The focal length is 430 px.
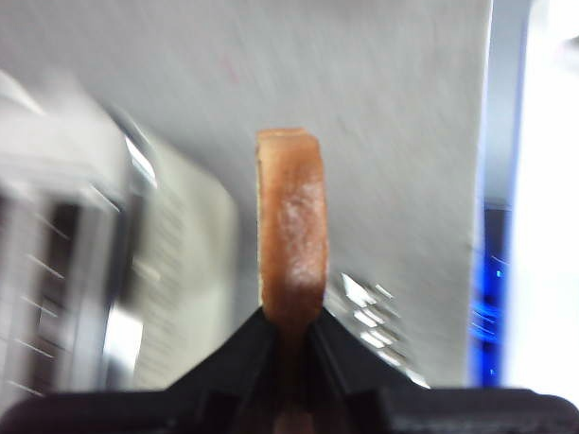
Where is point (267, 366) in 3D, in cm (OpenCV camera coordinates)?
(-0.5, 3.2, 9.0)

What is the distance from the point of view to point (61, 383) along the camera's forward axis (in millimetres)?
246

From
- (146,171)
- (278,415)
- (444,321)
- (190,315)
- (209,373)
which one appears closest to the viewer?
(209,373)

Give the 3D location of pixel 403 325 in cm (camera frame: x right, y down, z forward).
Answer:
(10.3, 9.9, 38.9)

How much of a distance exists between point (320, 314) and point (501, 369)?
0.331 m

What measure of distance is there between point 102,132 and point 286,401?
0.210 meters

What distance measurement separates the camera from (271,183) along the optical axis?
0.337ft

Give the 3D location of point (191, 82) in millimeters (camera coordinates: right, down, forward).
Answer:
(-104, -143, 459)

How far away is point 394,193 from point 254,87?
7.11 inches

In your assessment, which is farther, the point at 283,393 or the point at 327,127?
the point at 327,127

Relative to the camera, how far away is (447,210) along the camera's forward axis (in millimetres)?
397

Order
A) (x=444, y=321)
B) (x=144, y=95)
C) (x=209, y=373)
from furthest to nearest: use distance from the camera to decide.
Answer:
(x=144, y=95)
(x=444, y=321)
(x=209, y=373)

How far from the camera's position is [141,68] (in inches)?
18.55

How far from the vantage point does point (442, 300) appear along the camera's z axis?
38.7 centimetres

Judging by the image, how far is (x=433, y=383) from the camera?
1.244 feet

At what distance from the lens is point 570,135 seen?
38.2cm

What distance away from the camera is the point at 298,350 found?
0.107 m

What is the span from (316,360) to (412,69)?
1.274 ft

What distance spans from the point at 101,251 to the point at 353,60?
30.5 cm

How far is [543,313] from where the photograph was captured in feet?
1.213

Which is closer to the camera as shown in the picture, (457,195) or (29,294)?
(29,294)

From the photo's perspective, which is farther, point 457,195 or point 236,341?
point 457,195

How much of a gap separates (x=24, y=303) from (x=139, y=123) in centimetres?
25.5
